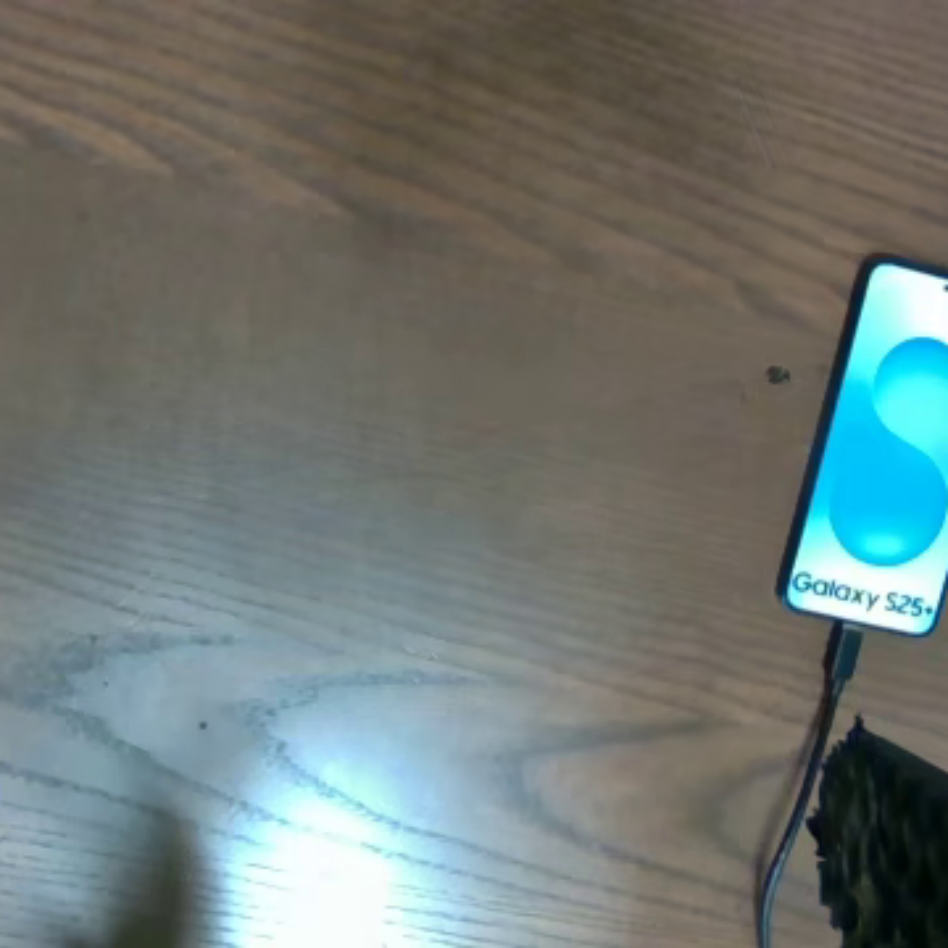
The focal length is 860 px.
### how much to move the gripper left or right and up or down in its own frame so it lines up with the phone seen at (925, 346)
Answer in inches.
right by 8.9 and down by 1.6

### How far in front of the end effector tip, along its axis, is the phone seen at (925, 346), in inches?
11.4

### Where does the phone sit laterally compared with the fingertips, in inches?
right by 8.9

